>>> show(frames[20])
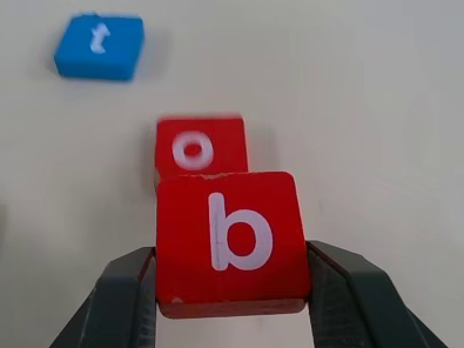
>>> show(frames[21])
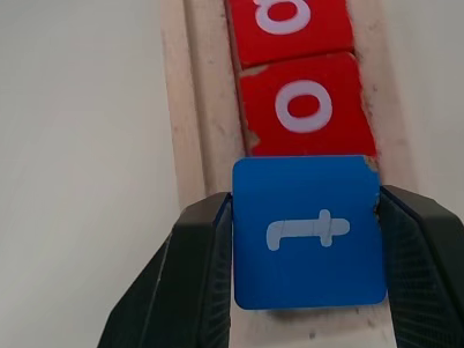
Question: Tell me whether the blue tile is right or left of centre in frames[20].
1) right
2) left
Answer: 2

